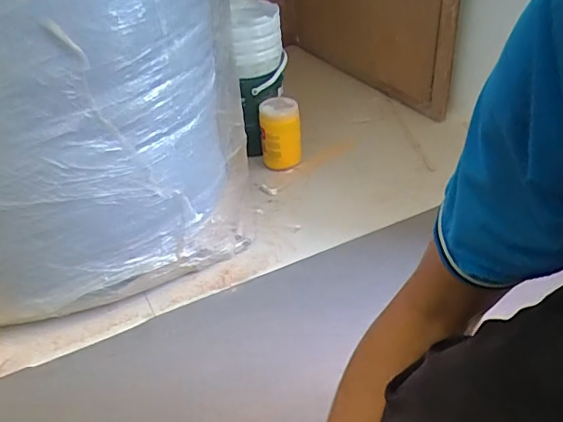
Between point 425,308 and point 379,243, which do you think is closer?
point 425,308

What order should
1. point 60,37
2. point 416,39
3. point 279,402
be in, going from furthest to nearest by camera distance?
point 416,39 → point 279,402 → point 60,37

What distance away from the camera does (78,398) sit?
0.75m

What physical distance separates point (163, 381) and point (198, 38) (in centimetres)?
49.0

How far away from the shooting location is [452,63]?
126.0cm

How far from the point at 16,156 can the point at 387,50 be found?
104.0cm

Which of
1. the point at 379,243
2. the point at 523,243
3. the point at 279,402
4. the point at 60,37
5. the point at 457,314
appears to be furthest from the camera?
the point at 379,243

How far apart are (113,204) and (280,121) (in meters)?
0.53

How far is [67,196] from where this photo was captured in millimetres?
702

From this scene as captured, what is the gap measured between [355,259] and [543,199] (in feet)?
2.33

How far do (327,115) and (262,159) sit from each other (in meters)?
0.19

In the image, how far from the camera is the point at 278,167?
49.57 inches

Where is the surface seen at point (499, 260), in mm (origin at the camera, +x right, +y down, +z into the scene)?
(147, 34, 350)

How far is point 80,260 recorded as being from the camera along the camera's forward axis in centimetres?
77.4

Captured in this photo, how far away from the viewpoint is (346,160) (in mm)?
1325

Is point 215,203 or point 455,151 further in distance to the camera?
point 455,151

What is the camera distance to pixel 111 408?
0.71 meters

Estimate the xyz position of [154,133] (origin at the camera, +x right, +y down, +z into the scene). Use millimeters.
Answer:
(-180, -109, 734)

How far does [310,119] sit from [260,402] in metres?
0.67

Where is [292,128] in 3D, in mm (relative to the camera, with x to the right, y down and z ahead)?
(25, -185, 1169)

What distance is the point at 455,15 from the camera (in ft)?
3.95

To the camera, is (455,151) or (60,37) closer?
(60,37)

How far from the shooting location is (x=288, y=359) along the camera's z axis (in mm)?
792
